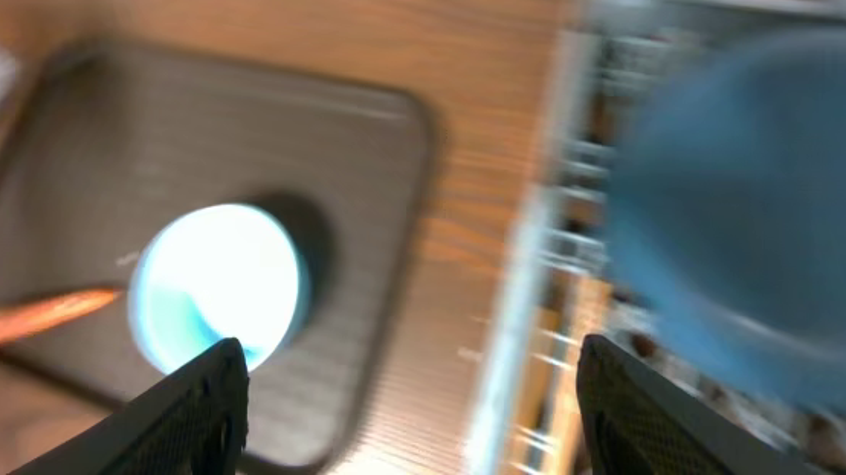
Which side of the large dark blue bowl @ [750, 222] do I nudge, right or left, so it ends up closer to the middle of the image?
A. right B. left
A
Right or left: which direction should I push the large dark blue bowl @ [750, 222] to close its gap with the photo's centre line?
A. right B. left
B
